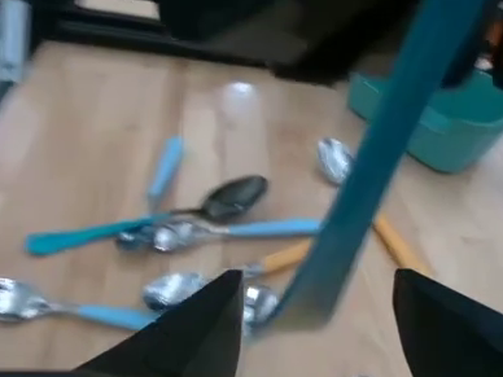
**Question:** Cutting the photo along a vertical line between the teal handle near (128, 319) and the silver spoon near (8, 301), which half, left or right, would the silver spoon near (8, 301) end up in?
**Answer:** left

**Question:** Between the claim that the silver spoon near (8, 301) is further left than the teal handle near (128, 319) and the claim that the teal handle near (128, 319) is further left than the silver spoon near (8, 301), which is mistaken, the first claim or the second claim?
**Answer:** the second claim

